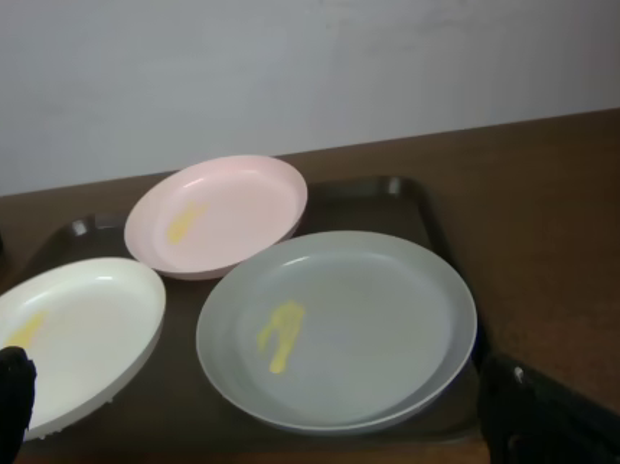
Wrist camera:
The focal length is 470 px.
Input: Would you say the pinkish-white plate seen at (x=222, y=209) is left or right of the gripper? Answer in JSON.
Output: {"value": "left"}
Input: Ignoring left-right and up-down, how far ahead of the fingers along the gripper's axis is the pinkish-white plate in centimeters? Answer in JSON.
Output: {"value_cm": 38.4}
